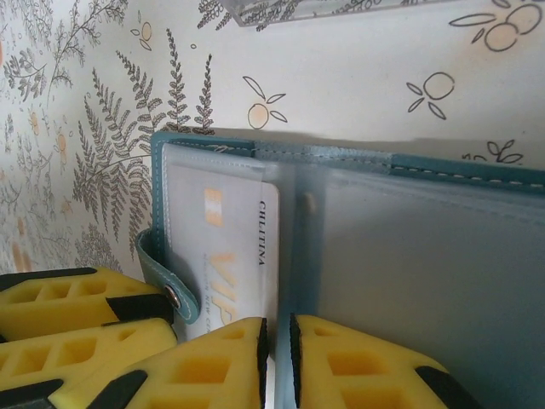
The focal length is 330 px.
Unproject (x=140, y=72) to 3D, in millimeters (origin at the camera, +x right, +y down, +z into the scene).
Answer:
(-58, -58, 144)

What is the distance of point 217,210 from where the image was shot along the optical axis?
9.8 centimetres

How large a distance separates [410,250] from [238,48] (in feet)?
0.261

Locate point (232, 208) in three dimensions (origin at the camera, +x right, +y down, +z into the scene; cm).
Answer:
(-1.2, 0.1, 9.3)

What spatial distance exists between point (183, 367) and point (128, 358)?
0.047 metres

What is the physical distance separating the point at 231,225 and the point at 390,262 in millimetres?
45

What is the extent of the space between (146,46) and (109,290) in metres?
0.101

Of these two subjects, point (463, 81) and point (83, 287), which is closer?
point (463, 81)

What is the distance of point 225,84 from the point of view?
0.111 metres

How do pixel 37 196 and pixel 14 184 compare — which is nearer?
pixel 37 196

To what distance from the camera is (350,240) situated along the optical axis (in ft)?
0.246

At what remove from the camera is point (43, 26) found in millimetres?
212

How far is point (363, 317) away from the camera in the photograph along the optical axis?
7.7 cm

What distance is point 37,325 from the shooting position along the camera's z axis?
0.392ft

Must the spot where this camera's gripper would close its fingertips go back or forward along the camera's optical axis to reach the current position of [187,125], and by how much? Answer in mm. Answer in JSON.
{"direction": "forward", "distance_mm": 34}

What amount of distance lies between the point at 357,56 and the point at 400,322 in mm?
62

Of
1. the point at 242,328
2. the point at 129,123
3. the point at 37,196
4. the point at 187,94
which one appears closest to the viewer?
the point at 242,328

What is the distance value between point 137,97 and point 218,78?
0.056 m

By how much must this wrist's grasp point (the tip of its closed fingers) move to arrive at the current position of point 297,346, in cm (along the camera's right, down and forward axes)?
(0.4, -0.1, -1.3)

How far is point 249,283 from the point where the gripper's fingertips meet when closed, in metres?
0.016

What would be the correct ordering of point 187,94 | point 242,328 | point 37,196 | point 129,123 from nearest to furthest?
point 242,328, point 187,94, point 129,123, point 37,196

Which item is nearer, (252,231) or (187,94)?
(252,231)

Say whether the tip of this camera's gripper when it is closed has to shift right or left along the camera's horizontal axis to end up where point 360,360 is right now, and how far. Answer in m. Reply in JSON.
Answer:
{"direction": "right", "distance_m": 0.017}

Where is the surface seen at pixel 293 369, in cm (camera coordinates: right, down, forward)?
(0.5, 4.7, 9.4)

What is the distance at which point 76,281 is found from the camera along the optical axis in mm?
133

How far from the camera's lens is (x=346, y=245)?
7.6 cm

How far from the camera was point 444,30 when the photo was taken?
2.63 inches
